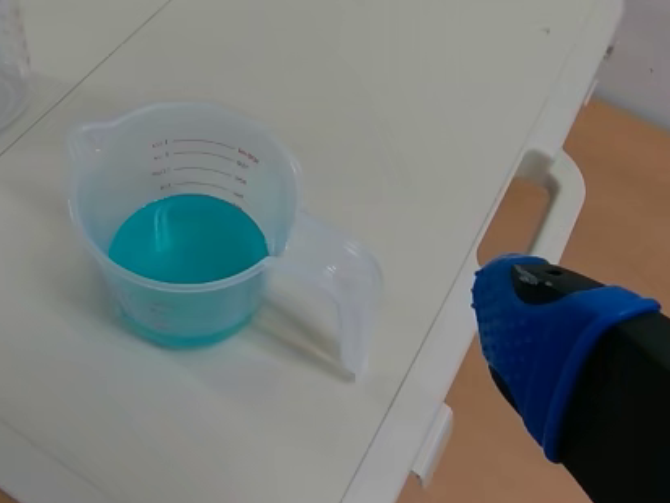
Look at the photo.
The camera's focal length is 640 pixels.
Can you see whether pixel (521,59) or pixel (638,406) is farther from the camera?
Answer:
pixel (521,59)
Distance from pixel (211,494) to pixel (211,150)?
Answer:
approximately 15.6 cm
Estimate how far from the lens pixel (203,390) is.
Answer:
approximately 30.1 cm
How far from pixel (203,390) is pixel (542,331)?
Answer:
approximately 23.1 cm
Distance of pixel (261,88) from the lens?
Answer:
approximately 40.2 cm
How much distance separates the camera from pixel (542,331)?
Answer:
approximately 9.7 cm
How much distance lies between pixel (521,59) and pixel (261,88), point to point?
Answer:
approximately 18.6 cm
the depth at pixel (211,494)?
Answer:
approximately 27.9 cm
